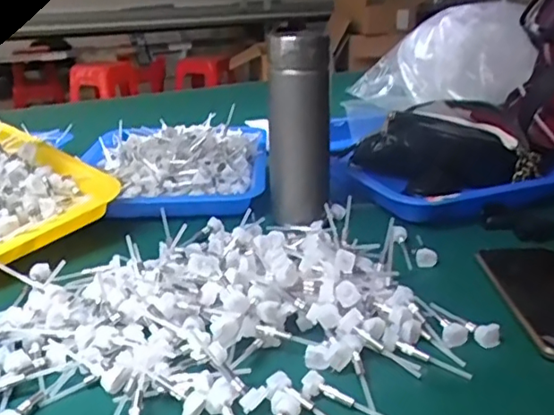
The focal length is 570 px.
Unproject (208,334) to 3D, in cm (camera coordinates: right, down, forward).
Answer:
(-5.0, 9.4, 42.2)

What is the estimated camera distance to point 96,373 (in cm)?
39.9

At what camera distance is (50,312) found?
0.447 m

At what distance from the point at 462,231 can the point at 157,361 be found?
1.155 feet

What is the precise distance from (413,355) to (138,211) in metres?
0.352

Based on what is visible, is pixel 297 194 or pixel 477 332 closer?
pixel 477 332

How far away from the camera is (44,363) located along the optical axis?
414 millimetres

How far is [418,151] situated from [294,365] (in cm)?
35.6

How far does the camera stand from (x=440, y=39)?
3.024 ft

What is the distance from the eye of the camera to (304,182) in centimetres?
62.6

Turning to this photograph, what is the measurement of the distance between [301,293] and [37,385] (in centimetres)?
20.0

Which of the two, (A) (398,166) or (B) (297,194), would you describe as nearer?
(B) (297,194)

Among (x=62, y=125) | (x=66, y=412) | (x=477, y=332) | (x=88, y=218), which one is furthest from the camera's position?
(x=62, y=125)

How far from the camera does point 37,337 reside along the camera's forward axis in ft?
1.409

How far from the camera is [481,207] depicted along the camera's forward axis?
612 millimetres

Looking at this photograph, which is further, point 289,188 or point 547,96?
point 547,96

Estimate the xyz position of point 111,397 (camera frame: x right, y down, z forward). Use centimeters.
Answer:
(-11.3, 13.0, 39.1)

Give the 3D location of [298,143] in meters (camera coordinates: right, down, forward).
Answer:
(0.023, -0.068, 0.613)

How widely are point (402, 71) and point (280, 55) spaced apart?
445mm

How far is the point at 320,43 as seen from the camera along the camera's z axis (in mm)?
585

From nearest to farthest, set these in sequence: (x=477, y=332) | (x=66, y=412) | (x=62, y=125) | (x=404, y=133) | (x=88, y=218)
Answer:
(x=66, y=412)
(x=477, y=332)
(x=88, y=218)
(x=404, y=133)
(x=62, y=125)

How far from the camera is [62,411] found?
0.379 meters

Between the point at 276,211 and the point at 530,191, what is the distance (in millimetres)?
276
